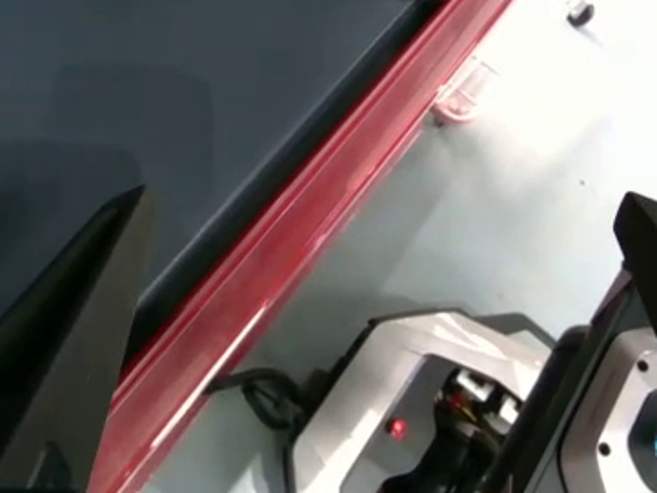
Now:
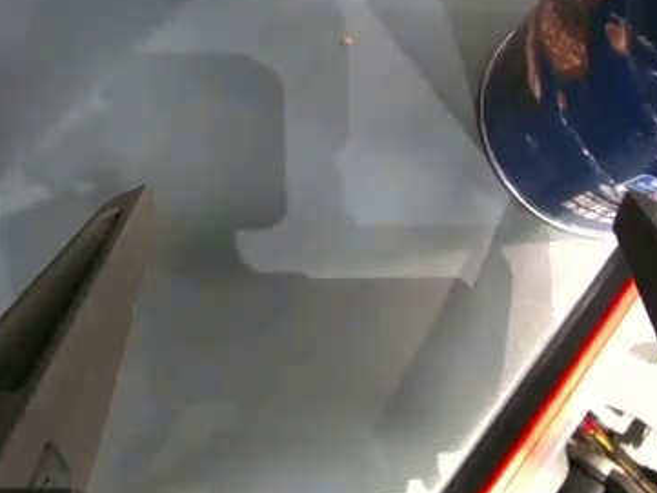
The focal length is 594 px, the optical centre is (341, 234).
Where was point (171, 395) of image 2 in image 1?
[73, 58]
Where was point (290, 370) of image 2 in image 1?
[168, 52]
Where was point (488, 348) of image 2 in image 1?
[319, 60]
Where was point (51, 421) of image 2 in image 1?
on the gripper
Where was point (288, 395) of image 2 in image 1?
[166, 68]
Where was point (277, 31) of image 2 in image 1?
out of view
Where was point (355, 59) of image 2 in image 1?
out of view
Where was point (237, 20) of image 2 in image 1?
out of view
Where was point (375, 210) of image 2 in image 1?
out of view
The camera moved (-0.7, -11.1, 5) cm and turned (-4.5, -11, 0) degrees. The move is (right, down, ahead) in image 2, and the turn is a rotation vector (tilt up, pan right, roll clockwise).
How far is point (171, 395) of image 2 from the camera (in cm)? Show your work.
Match in image 1: (73, 58)
Lens distortion: small
Corrected for the turn = (73, 58) rotated by (4.5, 11, 0) degrees = (196, 19)
Disparity in y = 19 - 395 = -376 px
Pixels from centre = 19 - 234 = -215 px
Depth = (focal length · move down - pixels from centre · move ahead) / disparity = (594 · (-11.1) - (-215) · 5) / (-376) = (-6593.4 - (-1075)) / (-376) = -5518.4 / (-376) = 14.7 cm
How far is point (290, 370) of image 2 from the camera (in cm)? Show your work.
Match in image 1: (168, 52)
Lens distortion: small
Corrected for the turn = (168, 52) rotated by (4.5, 11, 0) degrees = (284, 7)
Disparity in y = 7 - 370 = -363 px
Pixels from centre = 7 - 234 = -227 px
Depth = (focal length · move down - pixels from centre · move ahead) / disparity = (594 · (-11.1) - (-227) · 5) / (-363) = (-6593.4 - (-1135)) / (-363) = -5458.4 / (-363) = 15.0 cm
